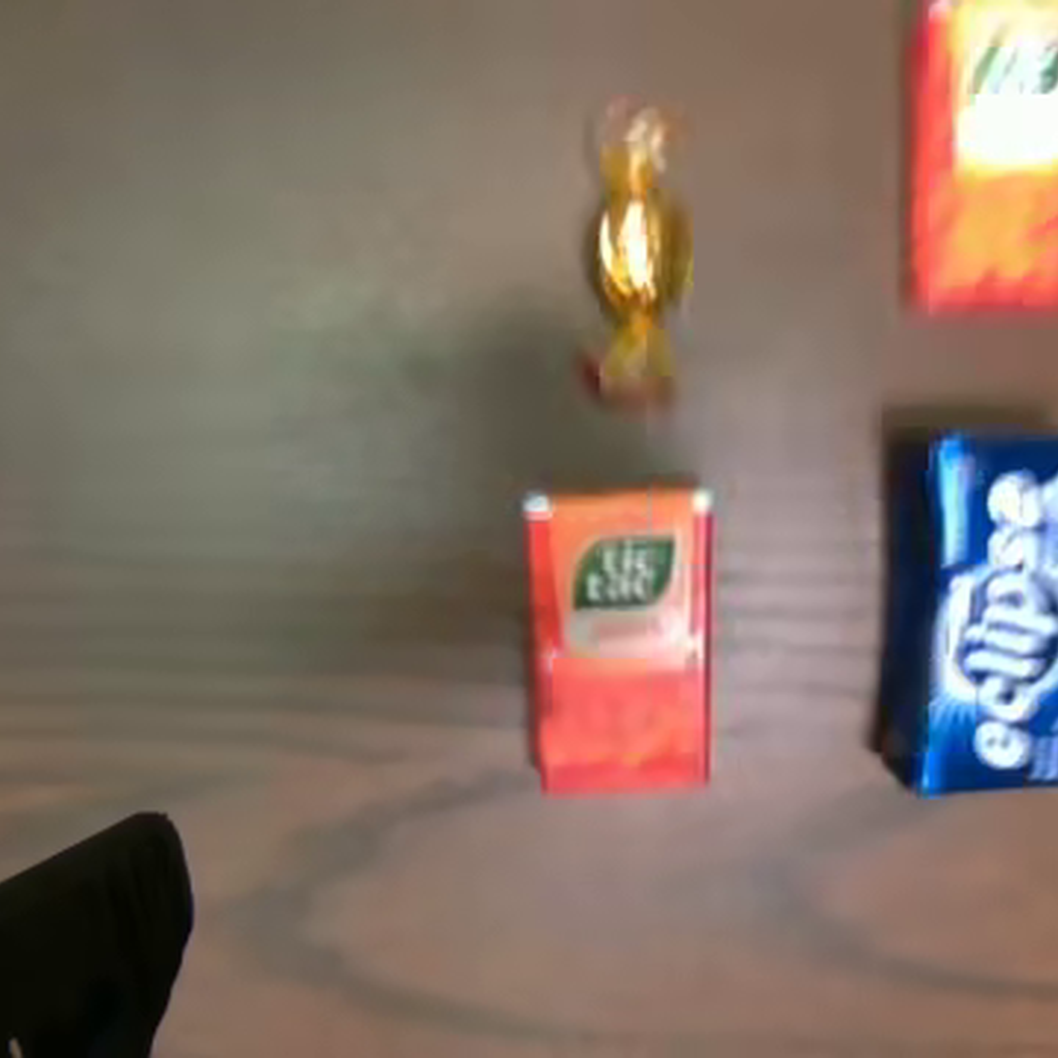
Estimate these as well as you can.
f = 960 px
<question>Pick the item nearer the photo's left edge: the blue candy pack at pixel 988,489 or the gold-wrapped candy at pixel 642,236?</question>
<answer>The gold-wrapped candy.</answer>
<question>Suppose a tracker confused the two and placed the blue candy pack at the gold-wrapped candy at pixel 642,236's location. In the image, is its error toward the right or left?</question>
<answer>Left.</answer>
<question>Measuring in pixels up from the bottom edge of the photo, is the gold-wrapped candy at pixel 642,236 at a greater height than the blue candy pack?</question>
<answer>Yes.</answer>
